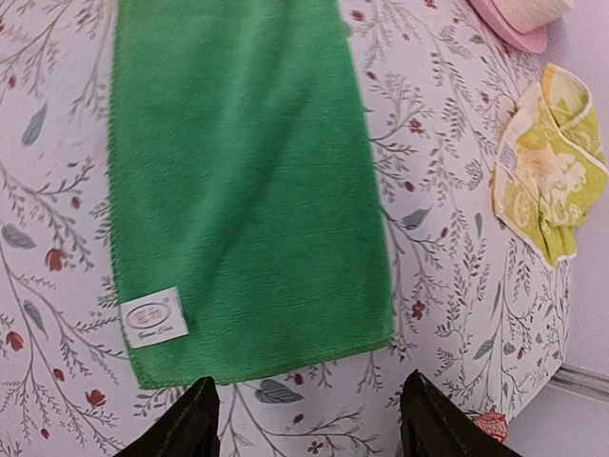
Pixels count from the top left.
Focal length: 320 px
<question>Which way must the white label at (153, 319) move, left or right in the image, to line up with the gripper?</question>
<answer>right</answer>
<question>How should the gripper move laterally to line up with the green cloth at (244, 195): to the right or to the left?</question>
<answer>left</answer>
<question>To place the white label at the pale yellow printed towel at (550, 171), which direction across the image would it travel, left or right?</question>
<answer>right</answer>
<question>To land on the green cloth at (244, 195), should the white label move up or down on screen?</question>
<answer>up</answer>
<question>Assess: does a 10 cm forward motion of the gripper leave the fingertips short of the pale yellow printed towel at (550, 171)? (Y/N)</question>
<answer>Y.</answer>
